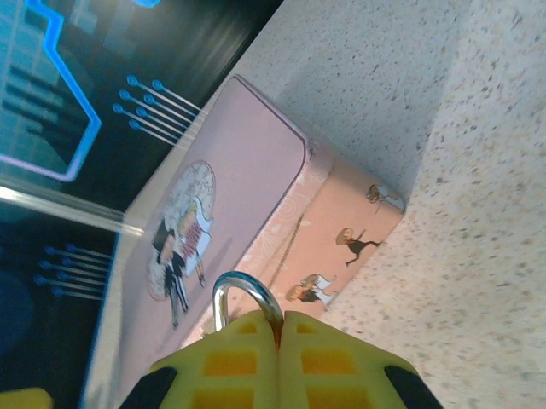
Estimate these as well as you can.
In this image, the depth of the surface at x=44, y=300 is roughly 719 millimeters.
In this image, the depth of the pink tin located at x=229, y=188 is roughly 220 millimeters.
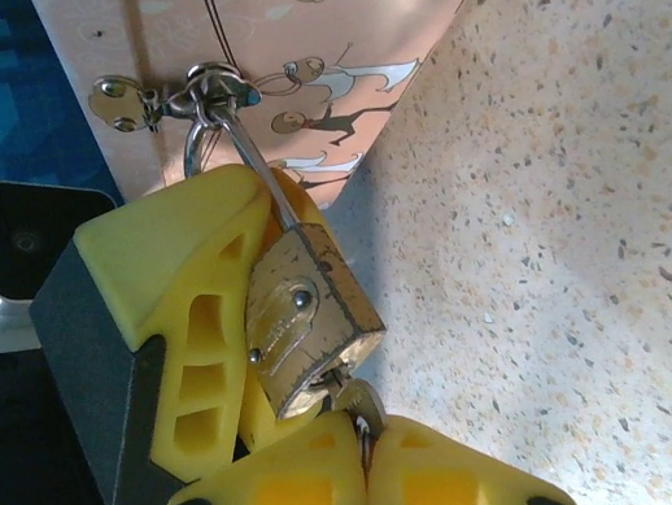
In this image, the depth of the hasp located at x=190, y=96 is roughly 118 millimeters.
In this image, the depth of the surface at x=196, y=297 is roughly 99 millimeters.
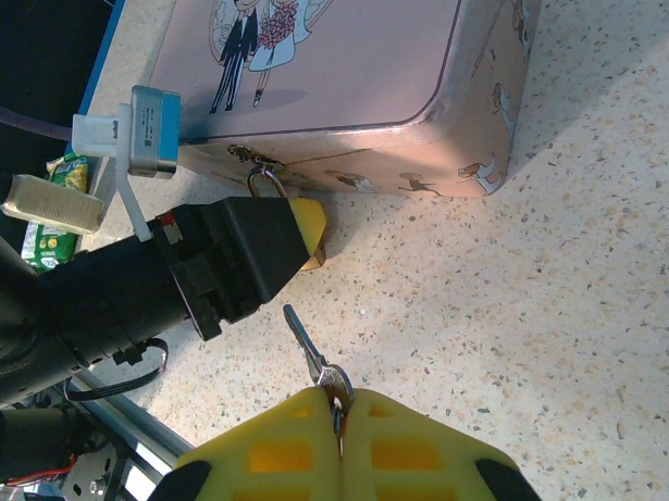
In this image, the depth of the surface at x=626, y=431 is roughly 168 millimeters.
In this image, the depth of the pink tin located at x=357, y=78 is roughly 187 millimeters.
